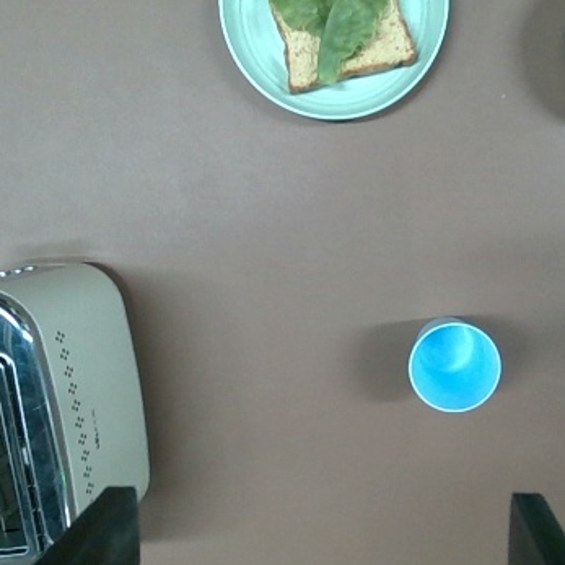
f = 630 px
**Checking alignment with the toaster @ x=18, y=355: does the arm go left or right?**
left

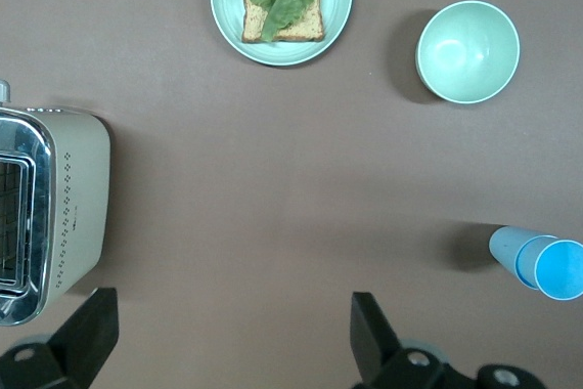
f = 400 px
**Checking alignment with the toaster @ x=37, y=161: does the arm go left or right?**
left

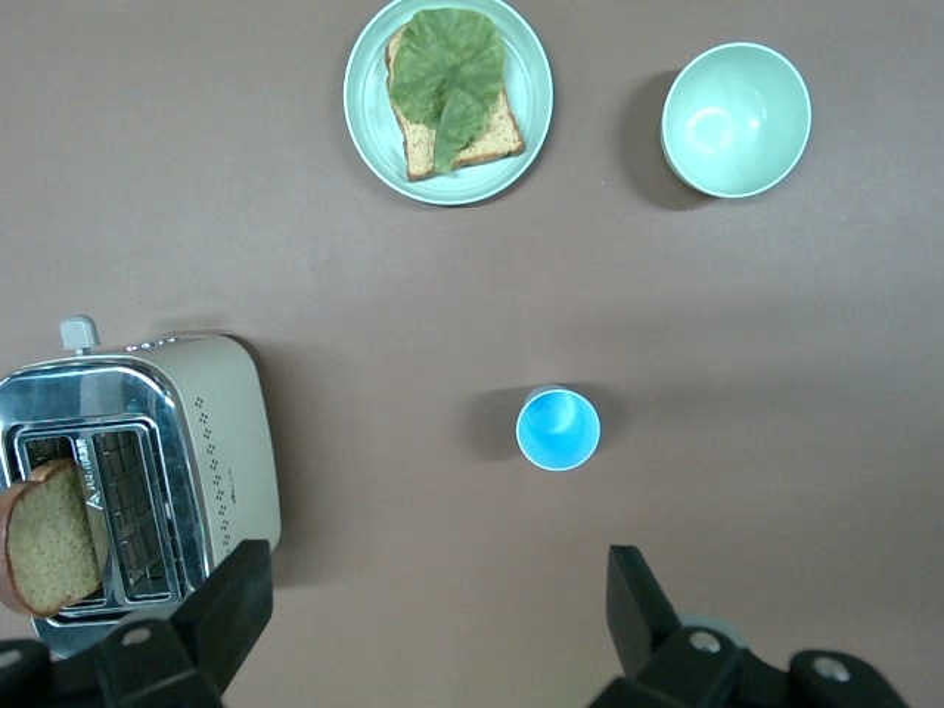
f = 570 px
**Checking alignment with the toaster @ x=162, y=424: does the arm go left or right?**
left

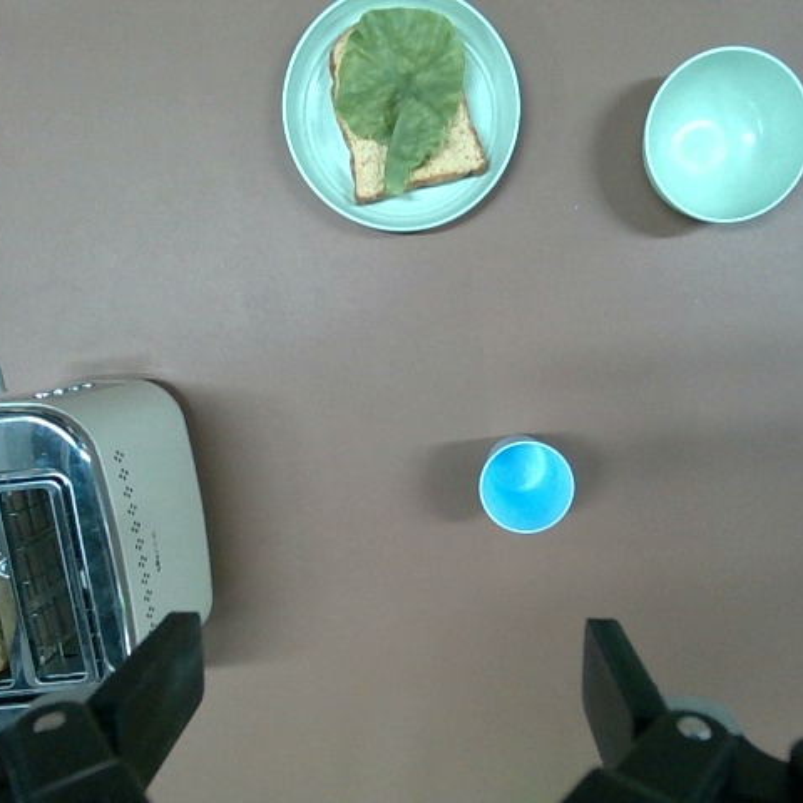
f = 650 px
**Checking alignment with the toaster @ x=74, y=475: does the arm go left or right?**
left

